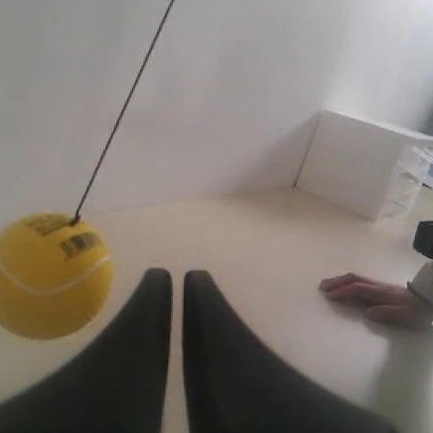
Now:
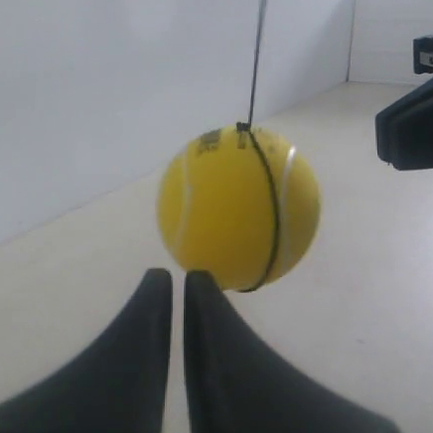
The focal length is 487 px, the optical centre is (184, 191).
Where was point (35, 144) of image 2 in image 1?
[14, 166]
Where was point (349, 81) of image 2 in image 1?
[295, 188]
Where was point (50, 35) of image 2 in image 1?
[53, 91]
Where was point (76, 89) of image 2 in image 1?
[61, 135]
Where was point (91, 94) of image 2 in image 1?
[71, 141]
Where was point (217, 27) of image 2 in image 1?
[190, 117]
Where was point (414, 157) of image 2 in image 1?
moved
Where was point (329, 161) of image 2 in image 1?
[243, 248]
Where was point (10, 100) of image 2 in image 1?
[6, 129]
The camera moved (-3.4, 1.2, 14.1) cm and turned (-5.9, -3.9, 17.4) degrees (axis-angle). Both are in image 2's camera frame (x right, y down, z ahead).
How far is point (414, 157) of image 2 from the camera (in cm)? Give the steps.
Same point in image 1: it moved, so can't triangulate
Estimated depth ≈ 18.7 cm
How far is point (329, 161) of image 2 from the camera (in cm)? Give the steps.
Same point in image 1: (243, 248)
Lens distortion: small
With the camera's turn undone = (243, 248) rotated by (5.9, 3.9, -17.4) degrees = (283, 173)
Parallax in x = 283 - 329 = -46 px
Pixels from centre = 283 - 184 = 99 px
Depth = (focal length * move right - pixels from centre * move ahead) / parallax = (487 * (-3.4) - 99 * 14.1) / (-46) = (-1655.8 - 1395.9) / (-46) = -3051.7 / (-46) = 66.3 cm
